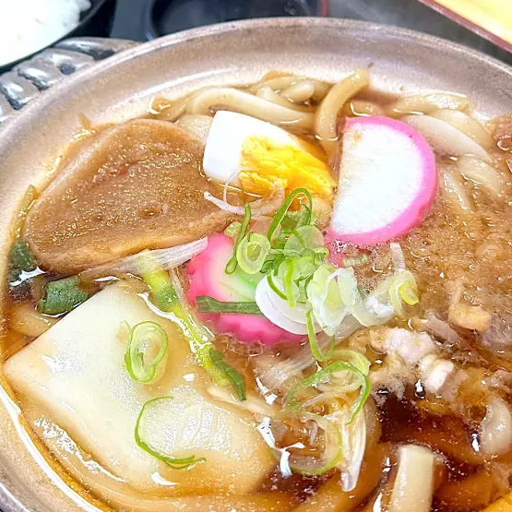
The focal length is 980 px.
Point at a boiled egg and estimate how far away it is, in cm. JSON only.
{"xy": [262, 157], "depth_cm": 28.5}
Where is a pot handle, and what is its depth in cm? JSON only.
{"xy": [14, 98], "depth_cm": 30.4}
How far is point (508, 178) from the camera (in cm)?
28.4
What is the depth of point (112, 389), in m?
0.246
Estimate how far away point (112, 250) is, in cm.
27.2
